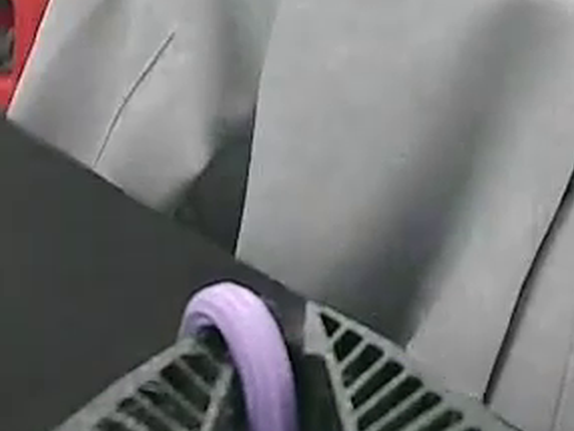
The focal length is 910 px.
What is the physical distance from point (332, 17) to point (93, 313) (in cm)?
27.9

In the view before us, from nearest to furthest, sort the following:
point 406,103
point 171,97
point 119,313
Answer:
1. point 119,313
2. point 406,103
3. point 171,97

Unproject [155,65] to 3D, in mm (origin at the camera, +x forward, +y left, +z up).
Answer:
(787, 114, 131)

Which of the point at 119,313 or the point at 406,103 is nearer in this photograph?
the point at 119,313

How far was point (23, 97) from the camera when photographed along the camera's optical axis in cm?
86.9

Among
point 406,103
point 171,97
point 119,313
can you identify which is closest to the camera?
point 119,313

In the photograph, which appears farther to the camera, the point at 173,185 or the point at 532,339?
the point at 173,185

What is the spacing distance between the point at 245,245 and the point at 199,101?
132 millimetres

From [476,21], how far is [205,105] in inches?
10.33

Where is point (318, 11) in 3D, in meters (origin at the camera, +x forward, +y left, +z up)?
(0.683, -0.024, 0.156)

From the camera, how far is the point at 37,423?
0.513 m

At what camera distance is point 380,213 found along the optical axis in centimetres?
73.6

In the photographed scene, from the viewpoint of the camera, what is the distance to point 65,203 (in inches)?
26.23

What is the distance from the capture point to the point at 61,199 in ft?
2.196

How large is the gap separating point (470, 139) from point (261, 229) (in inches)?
7.50

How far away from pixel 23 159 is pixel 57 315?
0.168 metres

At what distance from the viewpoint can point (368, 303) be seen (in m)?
0.806

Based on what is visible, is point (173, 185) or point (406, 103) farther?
point (173, 185)

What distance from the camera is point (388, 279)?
796 mm

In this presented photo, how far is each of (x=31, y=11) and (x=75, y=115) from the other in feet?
2.523

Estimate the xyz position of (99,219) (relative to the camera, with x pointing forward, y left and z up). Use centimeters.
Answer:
(65.9, 13.4, -0.2)

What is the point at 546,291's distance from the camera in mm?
691

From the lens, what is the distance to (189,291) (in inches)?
24.36
